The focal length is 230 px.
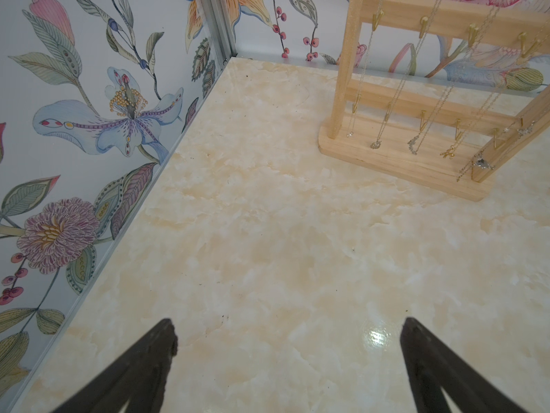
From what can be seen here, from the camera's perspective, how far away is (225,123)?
1.354 ft

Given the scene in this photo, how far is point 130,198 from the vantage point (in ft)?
1.316

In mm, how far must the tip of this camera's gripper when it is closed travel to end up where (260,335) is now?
187

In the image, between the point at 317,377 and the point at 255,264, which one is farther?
the point at 255,264

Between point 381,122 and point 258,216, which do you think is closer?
point 258,216

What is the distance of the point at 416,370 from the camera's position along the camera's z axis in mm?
84

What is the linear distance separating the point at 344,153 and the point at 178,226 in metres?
0.262

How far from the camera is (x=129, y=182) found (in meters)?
0.398

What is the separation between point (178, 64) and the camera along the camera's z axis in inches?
17.27

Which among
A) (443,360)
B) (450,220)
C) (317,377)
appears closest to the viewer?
(443,360)

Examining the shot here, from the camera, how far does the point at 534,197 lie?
0.958 ft

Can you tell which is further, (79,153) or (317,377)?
(79,153)

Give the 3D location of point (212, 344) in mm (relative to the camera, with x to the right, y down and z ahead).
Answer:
(-68, 142, 263)

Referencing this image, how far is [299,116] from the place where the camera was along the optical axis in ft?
1.313

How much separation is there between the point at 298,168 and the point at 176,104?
0.909ft

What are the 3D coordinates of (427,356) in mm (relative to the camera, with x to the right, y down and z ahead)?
(52, 47, 76)

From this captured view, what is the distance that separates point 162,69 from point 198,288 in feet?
1.162

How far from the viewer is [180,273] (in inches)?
11.89

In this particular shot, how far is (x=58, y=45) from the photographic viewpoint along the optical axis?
0.282 metres

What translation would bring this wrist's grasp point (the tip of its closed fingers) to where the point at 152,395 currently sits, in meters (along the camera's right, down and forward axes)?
(-0.049, 0.014, -0.010)

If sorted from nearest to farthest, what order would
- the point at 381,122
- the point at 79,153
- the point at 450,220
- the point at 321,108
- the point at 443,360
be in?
the point at 443,360
the point at 450,220
the point at 79,153
the point at 381,122
the point at 321,108

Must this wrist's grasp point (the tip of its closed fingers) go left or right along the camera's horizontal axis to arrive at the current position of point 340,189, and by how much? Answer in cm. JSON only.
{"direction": "right", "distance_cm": 9.0}

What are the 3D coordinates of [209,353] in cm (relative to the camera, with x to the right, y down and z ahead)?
(-7.0, 14.9, 25.9)

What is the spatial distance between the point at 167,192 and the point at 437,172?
0.399 m

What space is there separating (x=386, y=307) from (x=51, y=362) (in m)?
0.376

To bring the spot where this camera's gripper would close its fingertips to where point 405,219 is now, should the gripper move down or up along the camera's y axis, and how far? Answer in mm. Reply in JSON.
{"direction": "up", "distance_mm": 33}

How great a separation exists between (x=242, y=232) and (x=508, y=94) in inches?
20.38
